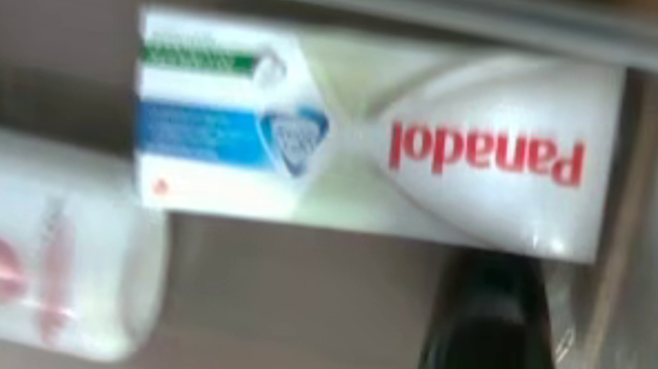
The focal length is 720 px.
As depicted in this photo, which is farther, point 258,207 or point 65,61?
point 65,61

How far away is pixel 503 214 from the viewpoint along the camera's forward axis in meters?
0.178

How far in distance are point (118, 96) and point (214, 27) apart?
0.057 m

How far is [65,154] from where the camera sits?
217mm

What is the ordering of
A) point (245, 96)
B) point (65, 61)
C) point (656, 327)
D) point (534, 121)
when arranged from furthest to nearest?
point (65, 61), point (656, 327), point (245, 96), point (534, 121)

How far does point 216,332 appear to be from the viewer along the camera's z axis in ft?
0.822

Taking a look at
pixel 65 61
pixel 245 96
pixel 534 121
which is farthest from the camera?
pixel 65 61

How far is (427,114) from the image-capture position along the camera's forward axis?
178mm

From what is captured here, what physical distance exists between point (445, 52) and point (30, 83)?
137 millimetres

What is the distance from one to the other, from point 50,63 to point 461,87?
134 mm

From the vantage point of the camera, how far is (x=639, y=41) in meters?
0.192

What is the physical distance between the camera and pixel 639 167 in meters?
0.201

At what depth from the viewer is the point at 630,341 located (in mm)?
215

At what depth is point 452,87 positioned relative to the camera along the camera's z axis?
0.575 feet

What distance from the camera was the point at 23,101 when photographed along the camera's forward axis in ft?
0.802

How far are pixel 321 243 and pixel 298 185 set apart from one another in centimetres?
4.4

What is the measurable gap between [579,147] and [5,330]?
0.173 m

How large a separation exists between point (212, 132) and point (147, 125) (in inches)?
0.72

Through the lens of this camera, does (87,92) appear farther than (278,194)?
Yes

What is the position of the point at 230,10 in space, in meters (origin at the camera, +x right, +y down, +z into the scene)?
(-0.028, -0.051, 0.220)

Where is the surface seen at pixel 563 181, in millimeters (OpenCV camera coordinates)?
(58, -1, 172)

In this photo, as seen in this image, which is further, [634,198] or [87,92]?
[87,92]

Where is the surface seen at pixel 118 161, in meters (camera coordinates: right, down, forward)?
(-0.058, -0.007, 0.217)
